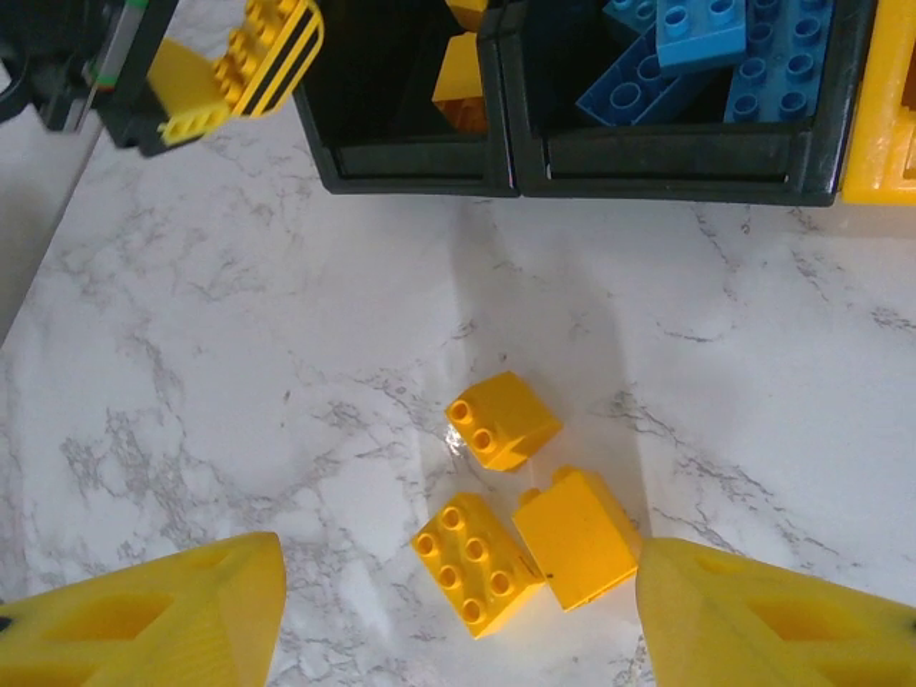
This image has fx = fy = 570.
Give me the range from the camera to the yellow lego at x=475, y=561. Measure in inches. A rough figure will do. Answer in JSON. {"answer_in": 9}
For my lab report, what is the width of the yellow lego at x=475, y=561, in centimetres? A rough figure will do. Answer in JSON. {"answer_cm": 3}
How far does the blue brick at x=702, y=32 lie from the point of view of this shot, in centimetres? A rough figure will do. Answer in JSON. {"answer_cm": 21}
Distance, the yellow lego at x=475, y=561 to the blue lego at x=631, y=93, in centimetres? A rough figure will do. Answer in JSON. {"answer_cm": 21}
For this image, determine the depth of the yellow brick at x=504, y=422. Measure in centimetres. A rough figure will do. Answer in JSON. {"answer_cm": 23}
